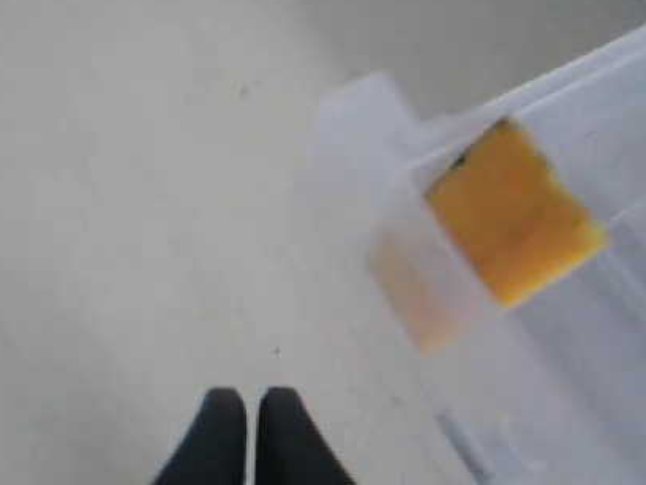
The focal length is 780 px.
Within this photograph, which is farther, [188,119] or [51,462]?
[188,119]

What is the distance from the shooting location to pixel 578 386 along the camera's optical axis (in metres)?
0.367

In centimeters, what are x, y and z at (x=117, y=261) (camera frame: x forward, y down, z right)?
(32.5, 0.8, -8.7)

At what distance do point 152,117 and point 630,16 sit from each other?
0.324 meters

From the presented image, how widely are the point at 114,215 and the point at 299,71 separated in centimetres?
13.2

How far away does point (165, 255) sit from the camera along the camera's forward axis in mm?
334

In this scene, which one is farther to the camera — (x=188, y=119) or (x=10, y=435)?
(x=188, y=119)

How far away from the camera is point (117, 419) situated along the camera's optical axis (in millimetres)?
294

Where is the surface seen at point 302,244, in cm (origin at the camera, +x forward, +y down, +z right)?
(35.8, 0.1, -0.9)

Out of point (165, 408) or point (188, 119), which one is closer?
point (165, 408)

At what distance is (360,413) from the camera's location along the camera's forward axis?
327 mm

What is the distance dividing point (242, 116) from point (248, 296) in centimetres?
9.7

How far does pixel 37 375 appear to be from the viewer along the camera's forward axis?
29.2 centimetres

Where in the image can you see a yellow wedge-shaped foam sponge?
(512,214)

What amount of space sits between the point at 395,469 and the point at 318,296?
3.15 inches

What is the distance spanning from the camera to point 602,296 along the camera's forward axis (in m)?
0.357

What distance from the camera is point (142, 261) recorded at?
32.8 centimetres

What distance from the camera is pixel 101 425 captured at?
0.956 ft
